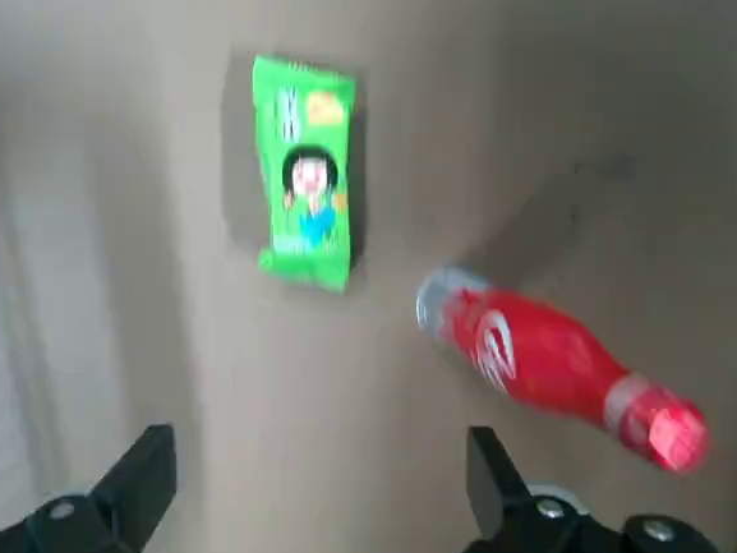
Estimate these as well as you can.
Q: How long is a straight line from the fingertips to the green snack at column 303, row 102?
A: Approximately 19.0 centimeters
